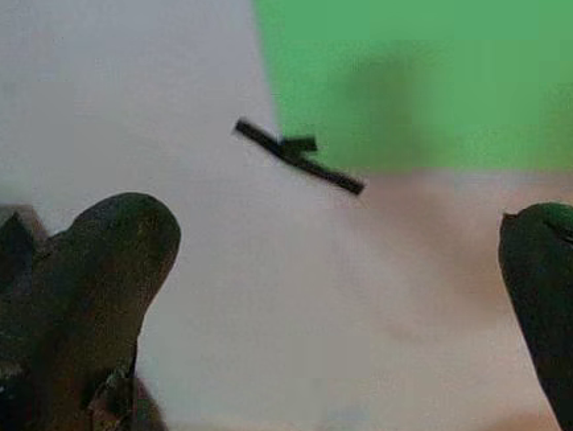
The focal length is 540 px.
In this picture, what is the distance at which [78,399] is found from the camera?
6.8 cm

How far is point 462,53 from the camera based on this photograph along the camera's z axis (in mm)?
351

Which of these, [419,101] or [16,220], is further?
[16,220]

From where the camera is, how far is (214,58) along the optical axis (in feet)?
1.298

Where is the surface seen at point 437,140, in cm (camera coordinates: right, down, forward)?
(11.3, -5.6, 40.0)

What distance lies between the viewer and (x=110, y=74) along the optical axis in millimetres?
426

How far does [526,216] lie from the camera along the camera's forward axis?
97 mm

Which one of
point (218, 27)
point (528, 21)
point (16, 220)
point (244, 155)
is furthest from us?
point (16, 220)

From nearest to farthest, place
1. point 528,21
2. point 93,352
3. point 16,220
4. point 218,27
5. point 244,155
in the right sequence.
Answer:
1. point 93,352
2. point 528,21
3. point 218,27
4. point 244,155
5. point 16,220

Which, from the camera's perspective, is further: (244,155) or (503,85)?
(244,155)

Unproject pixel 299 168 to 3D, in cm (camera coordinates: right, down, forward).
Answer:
(1.1, -3.9, 44.5)

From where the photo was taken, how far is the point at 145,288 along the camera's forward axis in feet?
0.290

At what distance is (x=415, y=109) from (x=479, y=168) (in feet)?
0.234

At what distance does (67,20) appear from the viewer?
1.314ft

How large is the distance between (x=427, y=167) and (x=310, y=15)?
14.8cm

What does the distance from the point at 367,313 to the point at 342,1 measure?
325mm

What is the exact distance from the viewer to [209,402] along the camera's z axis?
0.803 meters

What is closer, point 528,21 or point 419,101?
point 528,21

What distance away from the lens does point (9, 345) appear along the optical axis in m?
0.061

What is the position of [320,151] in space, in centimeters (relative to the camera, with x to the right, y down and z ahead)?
(2.7, -5.1, 42.9)

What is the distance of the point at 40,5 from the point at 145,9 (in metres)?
0.086

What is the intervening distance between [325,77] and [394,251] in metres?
0.181

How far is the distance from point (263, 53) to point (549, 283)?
330 millimetres
